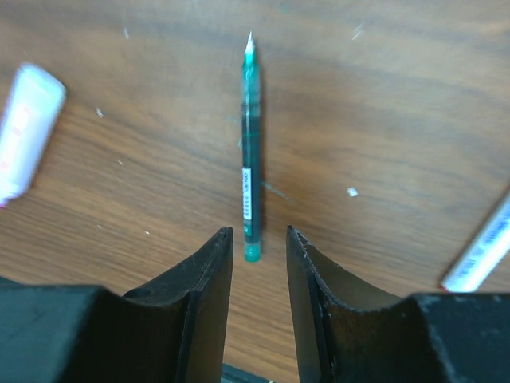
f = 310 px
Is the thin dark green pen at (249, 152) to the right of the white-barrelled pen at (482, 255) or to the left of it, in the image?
Left
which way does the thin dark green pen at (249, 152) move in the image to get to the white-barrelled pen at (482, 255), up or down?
Down
